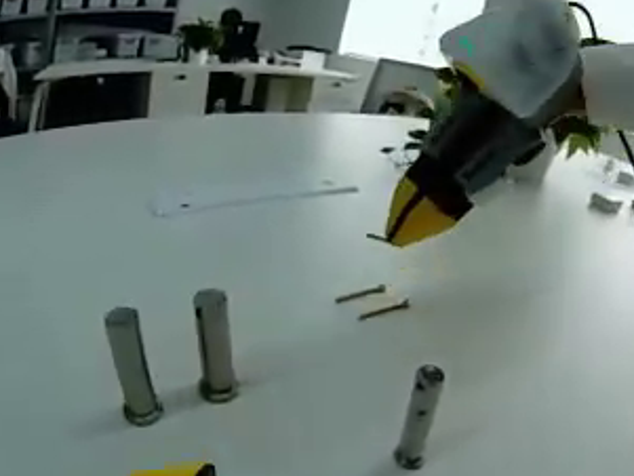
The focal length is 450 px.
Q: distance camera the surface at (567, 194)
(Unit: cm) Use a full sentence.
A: The camera is separated from the surface at (567, 194) by 83.8 centimeters.
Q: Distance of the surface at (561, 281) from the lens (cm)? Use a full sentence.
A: From where the picture was taken, the surface at (561, 281) is about 44.2 centimeters away.
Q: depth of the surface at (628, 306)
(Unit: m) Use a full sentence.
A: The camera sees the surface at (628, 306) at a depth of 0.401 meters.
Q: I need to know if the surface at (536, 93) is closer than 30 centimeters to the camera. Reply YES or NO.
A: YES
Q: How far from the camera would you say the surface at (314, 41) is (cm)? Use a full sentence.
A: From the viewpoint of this photo, the surface at (314, 41) is 467.7 centimeters away.
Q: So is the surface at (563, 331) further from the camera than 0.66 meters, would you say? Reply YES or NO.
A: NO
